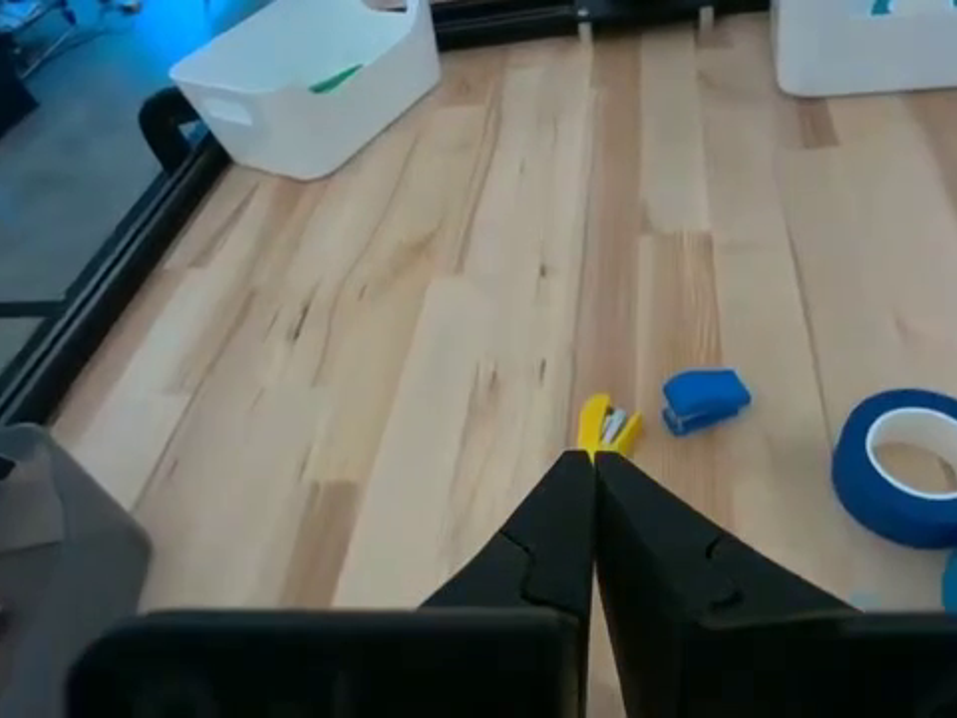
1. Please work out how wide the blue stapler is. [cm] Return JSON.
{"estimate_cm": 3}
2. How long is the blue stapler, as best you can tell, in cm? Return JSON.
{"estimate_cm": 4}
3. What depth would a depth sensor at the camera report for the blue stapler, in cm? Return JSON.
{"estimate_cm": 30}
